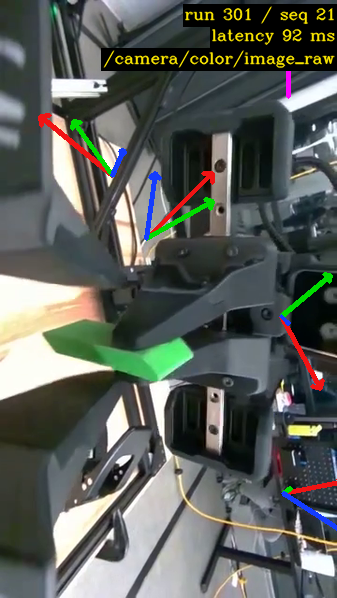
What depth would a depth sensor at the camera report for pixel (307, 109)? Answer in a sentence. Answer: The distance between the lens and pixel (307, 109) is 2890 mm.
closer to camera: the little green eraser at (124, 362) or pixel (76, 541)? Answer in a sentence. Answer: Of the little green eraser at (124, 362) and pixel (76, 541), nearest the camera position is the little green eraser at (124, 362).
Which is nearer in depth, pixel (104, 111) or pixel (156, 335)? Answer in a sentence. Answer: Between pixel (104, 111) and pixel (156, 335), the lens is nearest to pixel (156, 335).
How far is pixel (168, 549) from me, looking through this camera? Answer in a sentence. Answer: The camera is separated from pixel (168, 549) by 2121 mm.
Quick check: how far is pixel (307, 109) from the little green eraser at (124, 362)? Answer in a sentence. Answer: The actual distance between pixel (307, 109) and the little green eraser at (124, 362) is close to 3635 mm.
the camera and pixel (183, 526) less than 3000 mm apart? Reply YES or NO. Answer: YES
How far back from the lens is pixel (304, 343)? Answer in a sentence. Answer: Measured from the camera, pixel (304, 343) is 160 mm away.
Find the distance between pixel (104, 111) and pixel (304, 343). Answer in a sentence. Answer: Pixel (304, 343) lies at a distance from pixel (104, 111) of about 579 mm.
